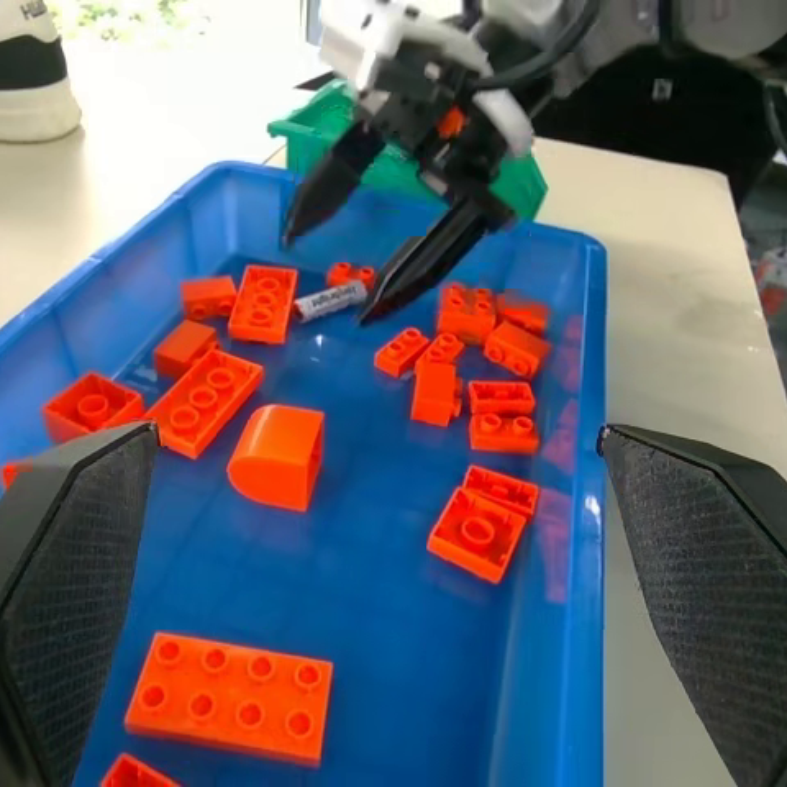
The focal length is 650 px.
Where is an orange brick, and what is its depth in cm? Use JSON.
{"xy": [207, 692], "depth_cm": 19.2}
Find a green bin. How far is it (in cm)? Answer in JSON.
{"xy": [305, 146], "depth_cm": 38.8}
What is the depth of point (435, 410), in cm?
29.8
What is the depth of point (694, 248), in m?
0.48
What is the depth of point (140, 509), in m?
0.10
